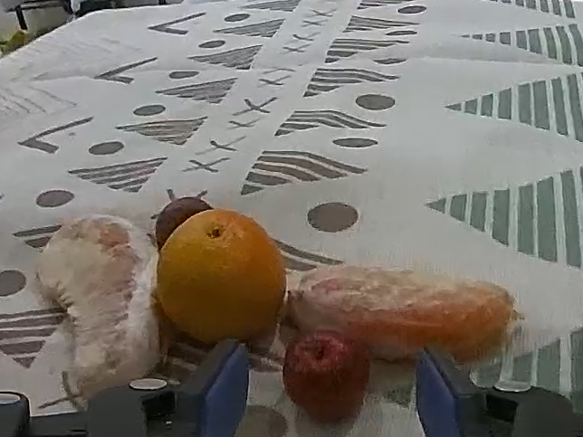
In this photo, with respect to the big orange seen at 222,276, does the small red fruit seen at 326,373 appear left or right?
right

Which vertical direction in the image is the big orange seen at 222,276 from the small red fruit seen at 326,373? Answer up or down.
up

Is the 10 millimeters opening of the gripper too small for the small red fruit seen at 326,373?
yes

